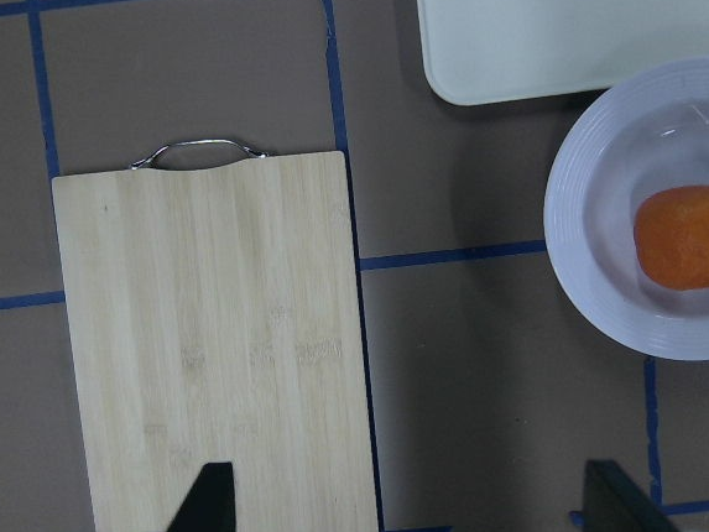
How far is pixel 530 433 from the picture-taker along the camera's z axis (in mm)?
504

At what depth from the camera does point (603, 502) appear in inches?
5.36

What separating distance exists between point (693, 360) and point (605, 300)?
8.7cm

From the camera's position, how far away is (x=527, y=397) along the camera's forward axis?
500 millimetres

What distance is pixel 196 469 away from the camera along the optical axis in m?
0.506

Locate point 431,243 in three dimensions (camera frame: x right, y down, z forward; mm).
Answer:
(64, -19, 483)

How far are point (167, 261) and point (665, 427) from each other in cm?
45.1

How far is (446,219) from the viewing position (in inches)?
18.91

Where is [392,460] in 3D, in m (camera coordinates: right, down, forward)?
(0.034, 0.172, 0.509)

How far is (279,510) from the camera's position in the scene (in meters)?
0.508

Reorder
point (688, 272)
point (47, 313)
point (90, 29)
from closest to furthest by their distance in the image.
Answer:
1. point (688, 272)
2. point (90, 29)
3. point (47, 313)

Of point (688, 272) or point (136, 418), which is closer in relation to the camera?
point (688, 272)

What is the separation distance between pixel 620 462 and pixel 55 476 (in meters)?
0.504

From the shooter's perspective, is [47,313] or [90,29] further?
[47,313]

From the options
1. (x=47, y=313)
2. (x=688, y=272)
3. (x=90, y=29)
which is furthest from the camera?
(x=47, y=313)

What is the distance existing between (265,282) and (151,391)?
13.8cm

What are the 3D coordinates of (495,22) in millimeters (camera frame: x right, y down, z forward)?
(111, -191, 452)

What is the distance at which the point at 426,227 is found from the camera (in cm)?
48.2

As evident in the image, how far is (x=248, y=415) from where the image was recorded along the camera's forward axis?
0.499 m

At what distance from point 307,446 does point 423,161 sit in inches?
10.29

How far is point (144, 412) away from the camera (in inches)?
19.78

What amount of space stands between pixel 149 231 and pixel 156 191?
0.034m

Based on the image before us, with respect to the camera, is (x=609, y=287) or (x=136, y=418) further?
(x=136, y=418)
